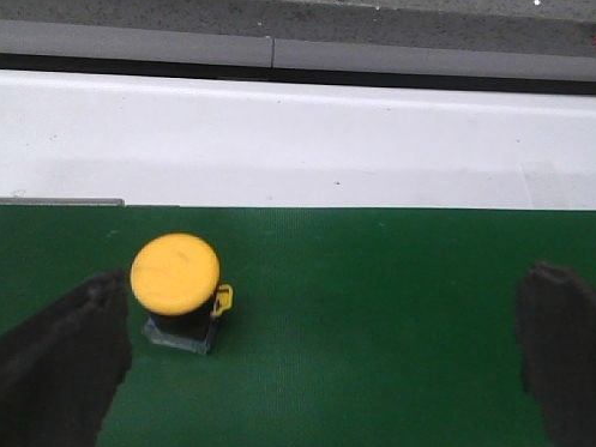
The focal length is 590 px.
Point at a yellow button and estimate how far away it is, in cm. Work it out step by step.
Location: (175, 269)
Edges: (131, 273), (218, 273)
Apparent span = 218 - 131 = 87 px
Physical span ≈ 3.7 cm
Distance = focal length · physical span / apparent span = 590 · 3.7 / 87 = 25.1 cm
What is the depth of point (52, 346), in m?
0.080
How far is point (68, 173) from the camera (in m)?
0.435
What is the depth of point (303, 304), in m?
0.334
